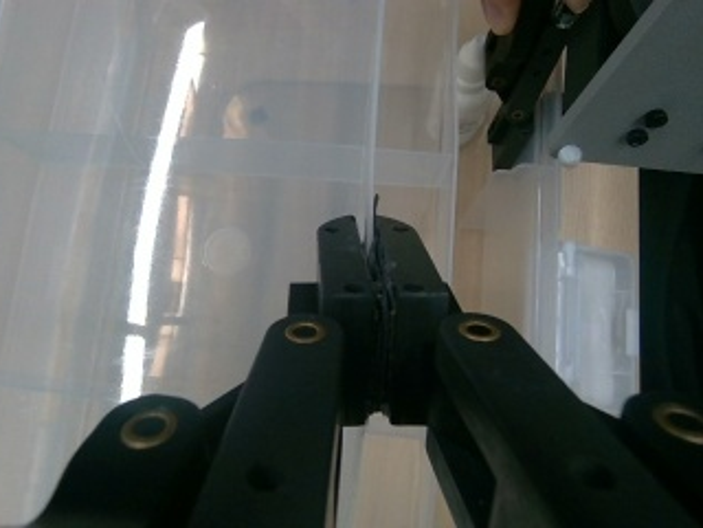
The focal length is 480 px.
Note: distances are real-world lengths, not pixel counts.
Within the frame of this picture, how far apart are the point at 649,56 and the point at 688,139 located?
0.100 feet

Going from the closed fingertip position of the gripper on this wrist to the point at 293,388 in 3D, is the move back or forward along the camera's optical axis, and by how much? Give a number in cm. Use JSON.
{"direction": "back", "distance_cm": 4.3}

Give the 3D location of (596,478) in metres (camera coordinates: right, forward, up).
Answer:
(0.027, 0.054, -0.024)

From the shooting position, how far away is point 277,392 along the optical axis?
0.06m

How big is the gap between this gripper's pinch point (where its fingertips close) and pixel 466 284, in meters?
0.19

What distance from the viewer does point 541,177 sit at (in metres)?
0.20

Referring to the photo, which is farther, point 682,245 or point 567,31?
point 682,245

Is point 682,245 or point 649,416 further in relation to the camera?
point 682,245

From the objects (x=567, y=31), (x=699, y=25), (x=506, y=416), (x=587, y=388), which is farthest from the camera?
(x=587, y=388)

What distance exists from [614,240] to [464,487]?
258 millimetres

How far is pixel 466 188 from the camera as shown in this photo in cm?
29.6

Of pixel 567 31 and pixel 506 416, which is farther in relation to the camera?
pixel 567 31

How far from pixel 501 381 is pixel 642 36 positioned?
0.283ft

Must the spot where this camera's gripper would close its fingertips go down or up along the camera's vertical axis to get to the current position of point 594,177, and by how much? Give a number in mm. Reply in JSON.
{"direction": "up", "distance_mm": 47}

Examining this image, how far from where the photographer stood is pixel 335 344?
75 mm

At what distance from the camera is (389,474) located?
0.27 meters

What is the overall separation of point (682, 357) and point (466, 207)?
5.76 inches

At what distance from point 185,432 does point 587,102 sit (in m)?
0.12

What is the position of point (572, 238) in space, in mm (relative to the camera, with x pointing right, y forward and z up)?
(130, 287, 15)

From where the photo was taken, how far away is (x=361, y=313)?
87 millimetres

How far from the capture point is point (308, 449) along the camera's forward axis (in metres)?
0.06

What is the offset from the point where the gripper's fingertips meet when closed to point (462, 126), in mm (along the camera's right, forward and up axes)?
(63, 166, 73)

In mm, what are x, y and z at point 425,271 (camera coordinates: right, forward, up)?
(15, 97, -2)

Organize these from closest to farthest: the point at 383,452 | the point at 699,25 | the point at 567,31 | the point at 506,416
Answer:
the point at 506,416 < the point at 699,25 < the point at 567,31 < the point at 383,452

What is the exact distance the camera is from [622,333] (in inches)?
8.31

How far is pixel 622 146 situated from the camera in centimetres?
13.2
